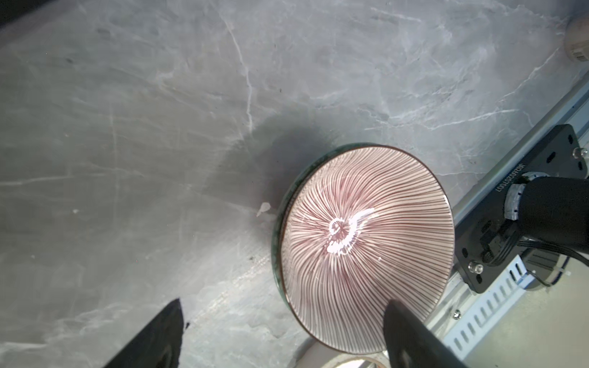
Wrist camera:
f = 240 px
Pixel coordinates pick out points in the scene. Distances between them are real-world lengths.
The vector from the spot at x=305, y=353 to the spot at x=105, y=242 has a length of 183 millimetres.
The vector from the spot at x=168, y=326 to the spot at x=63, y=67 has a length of 172 millimetres.
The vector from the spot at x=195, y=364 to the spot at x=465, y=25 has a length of 374 millimetres.
